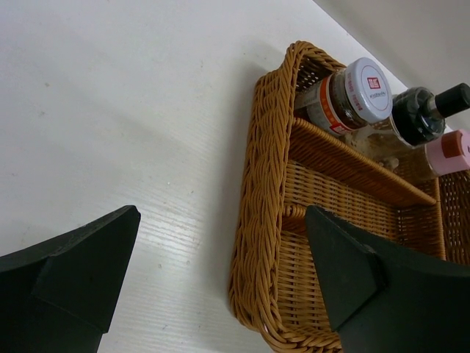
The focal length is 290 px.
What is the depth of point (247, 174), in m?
0.283
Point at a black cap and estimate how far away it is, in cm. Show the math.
Location: (452, 101)
Endpoints: (449, 89), (460, 111)
Apparent size = √((460 − 449)² + (111 − 89)²) = 25 px
Real size ≈ 2.3 cm
Distance = focal length × real size ÷ apparent size = 290 × 2.3 ÷ 25 = 26.7 cm
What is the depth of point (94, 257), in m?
0.105
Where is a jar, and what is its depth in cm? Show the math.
Location: (351, 99)
Endpoints: (329, 76), (358, 128)
Apparent size = √((358 − 329)² + (128 − 76)²) = 60 px
Real size ≈ 5.7 cm
Distance = focal length × real size ÷ apparent size = 290 × 5.7 ÷ 60 = 27.6 cm
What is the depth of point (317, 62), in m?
0.310
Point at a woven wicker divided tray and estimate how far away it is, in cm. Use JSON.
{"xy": [297, 167], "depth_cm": 32.4}
